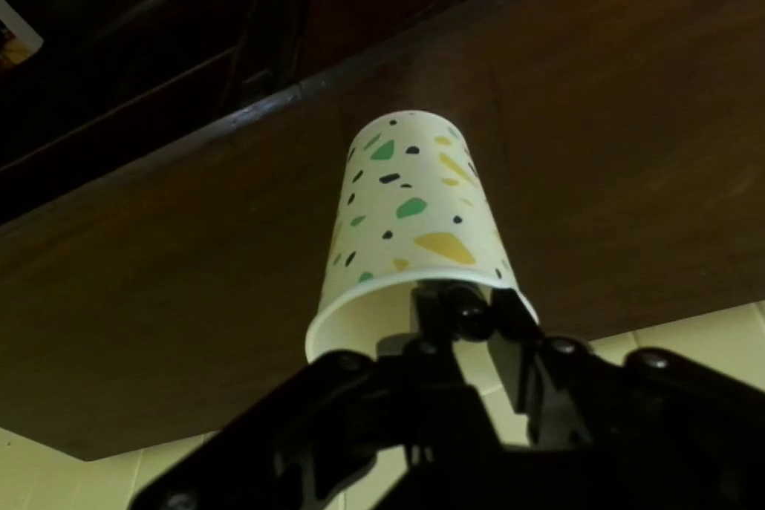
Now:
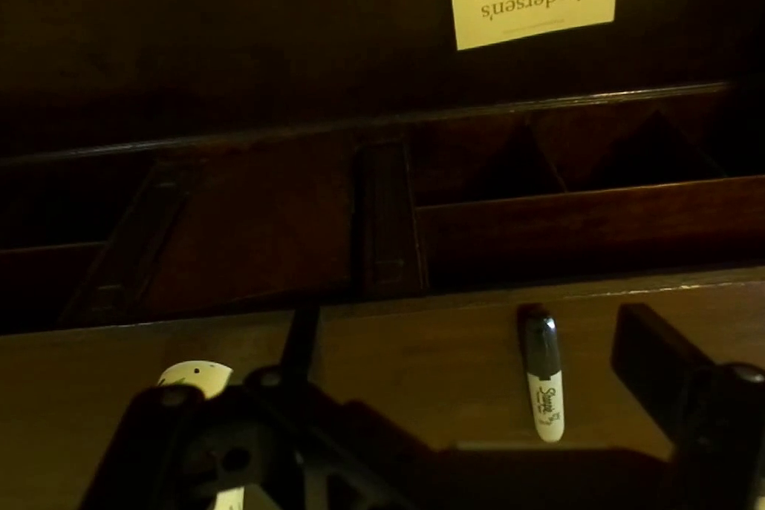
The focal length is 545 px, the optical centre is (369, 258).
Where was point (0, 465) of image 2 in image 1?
[214, 325]
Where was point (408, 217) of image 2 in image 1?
out of view
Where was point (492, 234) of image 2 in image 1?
out of view
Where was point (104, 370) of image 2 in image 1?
[280, 168]
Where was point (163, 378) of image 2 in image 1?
[353, 148]
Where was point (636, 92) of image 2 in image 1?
out of view
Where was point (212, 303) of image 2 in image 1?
[387, 27]
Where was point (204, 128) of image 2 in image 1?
out of view
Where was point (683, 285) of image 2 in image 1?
out of view
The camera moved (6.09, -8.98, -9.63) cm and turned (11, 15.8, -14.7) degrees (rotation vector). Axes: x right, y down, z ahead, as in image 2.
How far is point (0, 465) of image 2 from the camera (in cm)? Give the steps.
Match in image 1: (214, 325)
Lens distortion: small
With the camera's turn undone = (214, 325) rotated by (-11, -15.8, 14.7) degrees = (-6, 380)
Shift in y = 380 - 465 = -85 px
Pixels from centre = 380 - 258 = 122 px
Depth = (focal length * move down - pixels from centre * move ahead) / shift = (545 * (-8.98) - 122 * (-9.63)) / (-85) = (-4894.1 - (-1174.86)) / (-85) = -3719.24 / (-85) = 43.8 cm
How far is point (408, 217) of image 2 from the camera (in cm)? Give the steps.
Match in image 1: out of view, so can't triangulate
Depth ~ 42.7 cm
